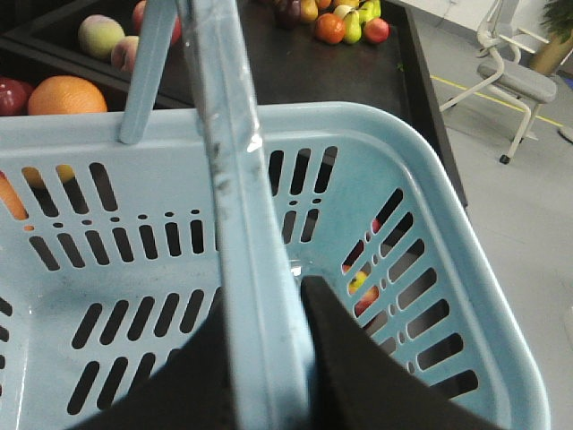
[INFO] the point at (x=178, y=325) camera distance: 33 cm
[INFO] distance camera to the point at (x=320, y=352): 8 cm
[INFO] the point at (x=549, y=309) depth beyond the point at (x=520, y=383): 154 cm
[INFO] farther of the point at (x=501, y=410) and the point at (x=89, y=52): the point at (x=89, y=52)
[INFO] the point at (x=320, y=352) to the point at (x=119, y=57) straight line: 77 cm
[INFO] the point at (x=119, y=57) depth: 75 cm
